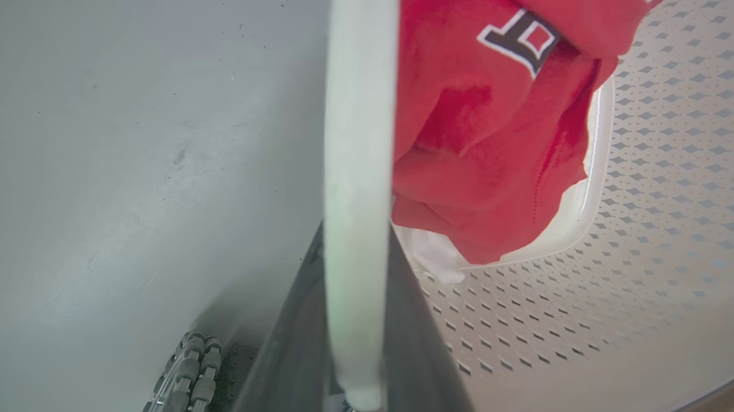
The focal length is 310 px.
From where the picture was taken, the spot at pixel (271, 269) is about 436 mm away.
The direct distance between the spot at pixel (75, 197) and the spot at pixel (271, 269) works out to 248 mm.
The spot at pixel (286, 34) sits 369 mm from the camera.
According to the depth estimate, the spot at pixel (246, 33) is 361 mm from the camera.
